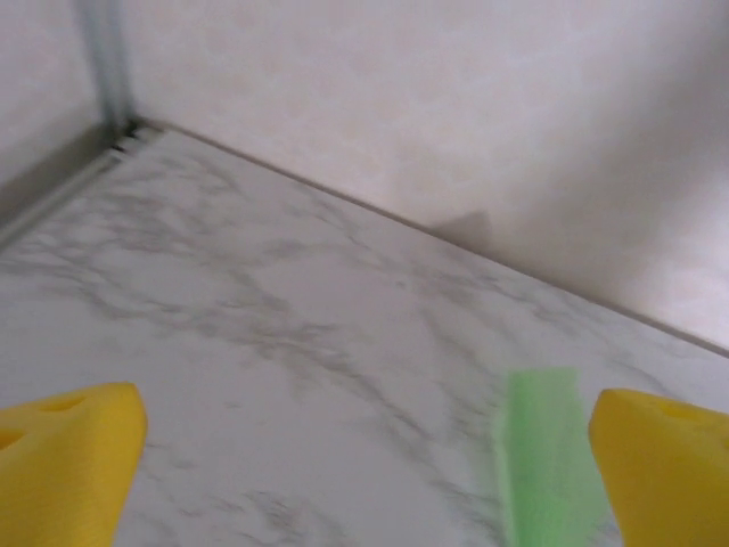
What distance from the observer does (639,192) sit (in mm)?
423

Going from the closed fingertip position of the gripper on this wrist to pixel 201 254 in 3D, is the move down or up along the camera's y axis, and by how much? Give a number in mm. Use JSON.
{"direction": "up", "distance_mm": 46}

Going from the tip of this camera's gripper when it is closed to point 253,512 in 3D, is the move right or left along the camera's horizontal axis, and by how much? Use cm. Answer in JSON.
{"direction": "left", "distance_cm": 7.6}

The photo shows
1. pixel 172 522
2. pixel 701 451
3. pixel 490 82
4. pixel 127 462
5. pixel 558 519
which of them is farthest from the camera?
pixel 490 82

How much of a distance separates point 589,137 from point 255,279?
0.336 m

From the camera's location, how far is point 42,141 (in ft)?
1.544

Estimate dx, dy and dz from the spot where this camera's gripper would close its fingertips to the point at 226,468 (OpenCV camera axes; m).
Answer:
(-0.099, 0.112, 0.222)

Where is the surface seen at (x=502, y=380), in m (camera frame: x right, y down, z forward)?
(0.132, 0.103, 0.421)

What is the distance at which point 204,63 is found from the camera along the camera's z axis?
1.561 feet

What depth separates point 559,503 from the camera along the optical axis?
348mm

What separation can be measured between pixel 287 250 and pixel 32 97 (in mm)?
292

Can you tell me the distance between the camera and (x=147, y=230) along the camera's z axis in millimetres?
437

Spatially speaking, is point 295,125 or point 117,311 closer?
point 117,311

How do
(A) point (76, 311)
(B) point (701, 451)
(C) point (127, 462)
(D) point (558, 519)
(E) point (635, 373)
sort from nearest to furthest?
(B) point (701, 451) < (C) point (127, 462) < (D) point (558, 519) < (A) point (76, 311) < (E) point (635, 373)

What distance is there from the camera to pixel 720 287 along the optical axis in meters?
0.466

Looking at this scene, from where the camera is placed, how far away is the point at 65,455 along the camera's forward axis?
0.071 m

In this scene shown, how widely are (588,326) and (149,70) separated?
0.572m

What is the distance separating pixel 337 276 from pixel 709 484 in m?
0.401

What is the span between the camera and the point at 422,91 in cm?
42.3

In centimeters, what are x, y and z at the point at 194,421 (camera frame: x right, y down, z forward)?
(-12.7, 11.2, 33.4)

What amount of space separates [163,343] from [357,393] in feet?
0.546

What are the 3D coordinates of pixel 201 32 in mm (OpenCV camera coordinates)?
(-166, -244, 452)

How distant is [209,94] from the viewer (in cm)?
50.0

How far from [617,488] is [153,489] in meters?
0.306

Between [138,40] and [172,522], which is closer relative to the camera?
[172,522]

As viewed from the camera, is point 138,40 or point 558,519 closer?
point 558,519

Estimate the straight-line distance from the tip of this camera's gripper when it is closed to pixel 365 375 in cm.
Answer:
30.2
